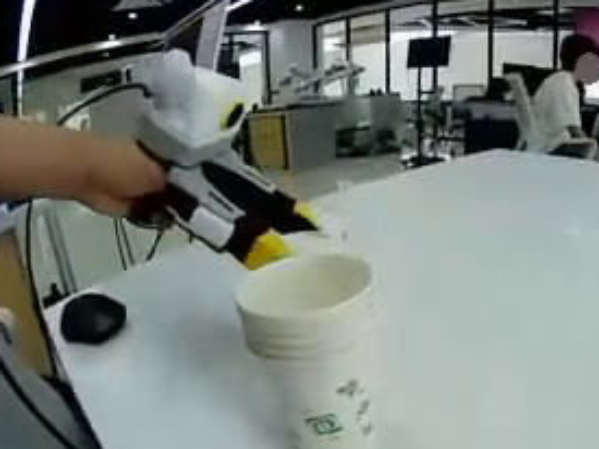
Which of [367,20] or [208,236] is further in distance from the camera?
[367,20]

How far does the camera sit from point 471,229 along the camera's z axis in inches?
22.86

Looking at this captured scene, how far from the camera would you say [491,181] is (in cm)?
85.0

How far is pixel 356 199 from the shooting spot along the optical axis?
80.5cm

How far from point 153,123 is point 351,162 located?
493.5cm

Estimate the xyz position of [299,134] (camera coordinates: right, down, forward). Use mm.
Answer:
(-35, -1002, 5122)

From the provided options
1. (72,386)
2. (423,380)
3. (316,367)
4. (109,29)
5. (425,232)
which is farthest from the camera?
(109,29)

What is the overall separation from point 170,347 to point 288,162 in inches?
190.48

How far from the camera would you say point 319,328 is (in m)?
0.207

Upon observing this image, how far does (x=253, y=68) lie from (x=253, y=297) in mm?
5712

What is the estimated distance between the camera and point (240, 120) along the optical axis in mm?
370

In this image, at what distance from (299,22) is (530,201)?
17.937ft

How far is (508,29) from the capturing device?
4.804m

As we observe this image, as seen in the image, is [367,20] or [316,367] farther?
[367,20]

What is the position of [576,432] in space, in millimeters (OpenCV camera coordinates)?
(157, 123, 213)

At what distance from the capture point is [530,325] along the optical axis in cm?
33.7

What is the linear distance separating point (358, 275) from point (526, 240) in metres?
0.375

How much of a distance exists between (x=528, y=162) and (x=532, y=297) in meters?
0.778

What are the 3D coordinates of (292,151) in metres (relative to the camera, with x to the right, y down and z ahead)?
(-0.098, -0.805, 5.126)

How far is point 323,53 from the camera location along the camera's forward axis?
220.07 inches

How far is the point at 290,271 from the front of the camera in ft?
0.860

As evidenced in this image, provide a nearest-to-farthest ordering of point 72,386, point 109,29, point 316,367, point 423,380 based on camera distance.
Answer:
point 316,367
point 423,380
point 72,386
point 109,29

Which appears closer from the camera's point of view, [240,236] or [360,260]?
[360,260]
